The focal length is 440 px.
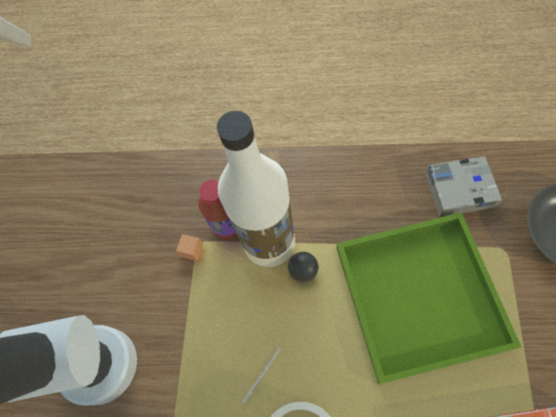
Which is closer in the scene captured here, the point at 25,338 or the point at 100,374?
the point at 25,338

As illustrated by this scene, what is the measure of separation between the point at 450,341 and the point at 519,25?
174.3 cm

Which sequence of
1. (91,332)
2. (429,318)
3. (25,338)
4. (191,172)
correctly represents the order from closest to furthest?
(25,338)
(91,332)
(429,318)
(191,172)

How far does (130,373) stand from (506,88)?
1.707 metres

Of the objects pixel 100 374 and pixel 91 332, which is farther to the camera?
pixel 100 374

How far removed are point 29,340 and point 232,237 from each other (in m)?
0.300

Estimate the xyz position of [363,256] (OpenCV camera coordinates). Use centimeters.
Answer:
(12.1, 6.8, 61.9)

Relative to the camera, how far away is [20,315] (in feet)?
2.062

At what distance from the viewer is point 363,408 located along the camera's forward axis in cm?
54.5

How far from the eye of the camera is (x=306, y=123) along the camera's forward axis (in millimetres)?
1706

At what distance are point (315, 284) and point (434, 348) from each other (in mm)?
174

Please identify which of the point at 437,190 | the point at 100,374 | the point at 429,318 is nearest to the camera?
the point at 100,374

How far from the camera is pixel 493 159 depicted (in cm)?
66.6

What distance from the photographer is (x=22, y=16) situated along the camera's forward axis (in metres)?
2.076

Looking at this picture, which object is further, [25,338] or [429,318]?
[429,318]

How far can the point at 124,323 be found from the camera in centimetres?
61.2

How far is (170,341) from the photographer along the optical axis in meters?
0.597

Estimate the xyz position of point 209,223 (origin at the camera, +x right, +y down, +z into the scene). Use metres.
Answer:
(-0.094, 0.021, 0.604)

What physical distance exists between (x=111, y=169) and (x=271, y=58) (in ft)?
4.250

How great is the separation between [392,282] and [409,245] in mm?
61

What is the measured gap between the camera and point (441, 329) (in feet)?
1.875

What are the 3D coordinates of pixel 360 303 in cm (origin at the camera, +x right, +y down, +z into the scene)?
(10.8, 12.6, 57.6)

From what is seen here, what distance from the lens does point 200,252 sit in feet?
2.105
